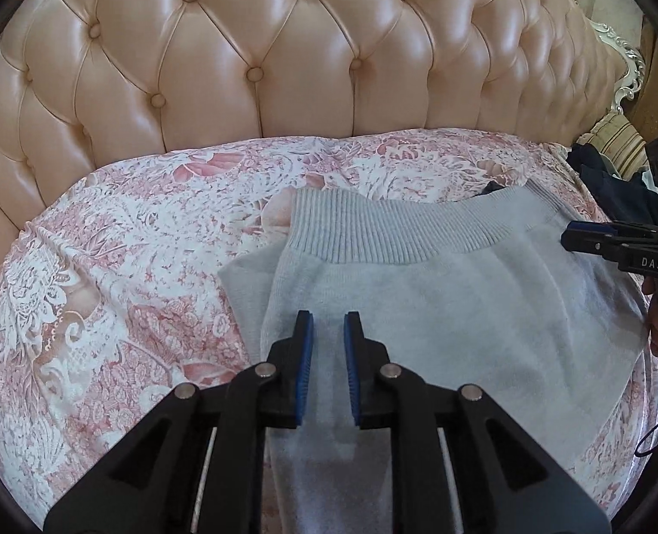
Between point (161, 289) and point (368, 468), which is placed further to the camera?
point (161, 289)

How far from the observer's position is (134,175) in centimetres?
23.5

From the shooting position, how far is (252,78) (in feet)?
0.848

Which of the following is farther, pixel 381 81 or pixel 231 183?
pixel 381 81

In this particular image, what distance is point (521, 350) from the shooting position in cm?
11.6

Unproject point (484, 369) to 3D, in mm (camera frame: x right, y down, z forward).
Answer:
(80, 54, 113)

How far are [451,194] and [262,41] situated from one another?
27.6cm

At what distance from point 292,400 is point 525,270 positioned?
6.68 inches

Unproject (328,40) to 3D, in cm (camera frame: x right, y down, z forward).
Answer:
(0.0, -27.5, 23.8)

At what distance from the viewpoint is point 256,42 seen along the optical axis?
0.219m

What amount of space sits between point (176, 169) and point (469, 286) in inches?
11.40

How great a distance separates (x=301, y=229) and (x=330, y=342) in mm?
73

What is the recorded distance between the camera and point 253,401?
0.064 m

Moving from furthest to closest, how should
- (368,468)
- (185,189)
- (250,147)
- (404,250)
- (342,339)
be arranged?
(250,147) > (185,189) > (404,250) > (342,339) > (368,468)

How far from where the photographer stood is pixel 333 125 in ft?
1.113

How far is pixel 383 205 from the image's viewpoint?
17.9 cm

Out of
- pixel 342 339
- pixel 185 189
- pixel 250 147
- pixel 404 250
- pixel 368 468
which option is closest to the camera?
pixel 368 468

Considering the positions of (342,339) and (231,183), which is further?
(231,183)

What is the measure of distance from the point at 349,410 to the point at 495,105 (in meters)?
0.561

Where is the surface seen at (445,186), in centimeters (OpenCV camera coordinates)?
(11.9, -8.2, 24.5)

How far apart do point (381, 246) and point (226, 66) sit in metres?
0.280

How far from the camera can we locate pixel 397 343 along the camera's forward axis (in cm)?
12.4

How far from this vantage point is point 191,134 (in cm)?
28.6
